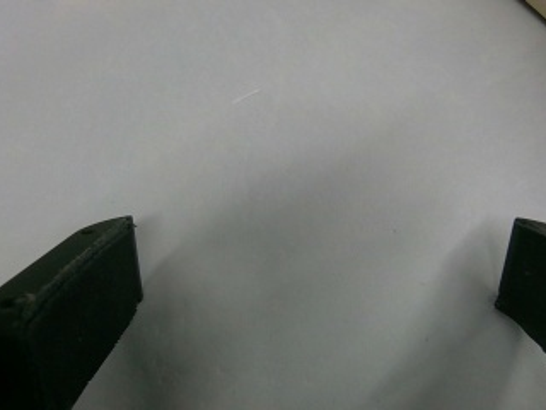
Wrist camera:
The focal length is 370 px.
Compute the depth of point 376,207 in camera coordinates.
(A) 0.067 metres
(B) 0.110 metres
B
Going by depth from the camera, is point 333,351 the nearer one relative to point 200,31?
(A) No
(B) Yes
B
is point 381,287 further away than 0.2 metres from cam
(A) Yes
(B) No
B
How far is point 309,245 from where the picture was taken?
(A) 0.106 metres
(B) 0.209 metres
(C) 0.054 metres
A
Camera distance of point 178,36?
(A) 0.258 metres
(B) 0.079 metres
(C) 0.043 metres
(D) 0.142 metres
D
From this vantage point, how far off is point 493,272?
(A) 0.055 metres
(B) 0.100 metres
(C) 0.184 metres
B
